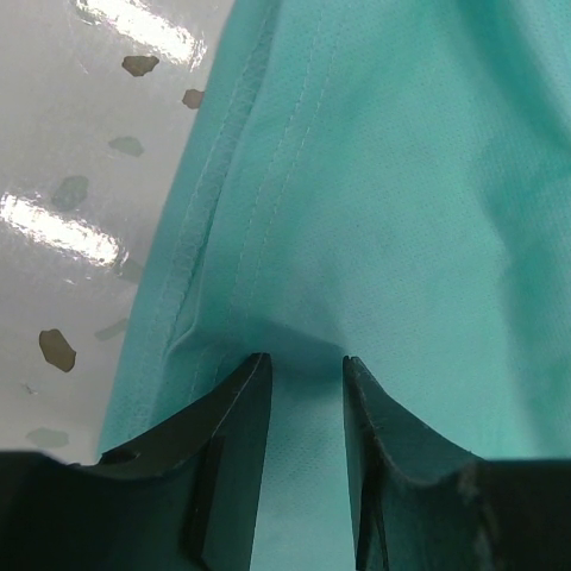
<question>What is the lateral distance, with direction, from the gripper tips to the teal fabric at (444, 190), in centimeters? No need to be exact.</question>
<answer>4 right</answer>
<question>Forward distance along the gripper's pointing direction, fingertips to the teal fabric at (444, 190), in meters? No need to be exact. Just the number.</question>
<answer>0.04</answer>
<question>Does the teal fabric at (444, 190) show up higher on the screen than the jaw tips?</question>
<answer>yes</answer>
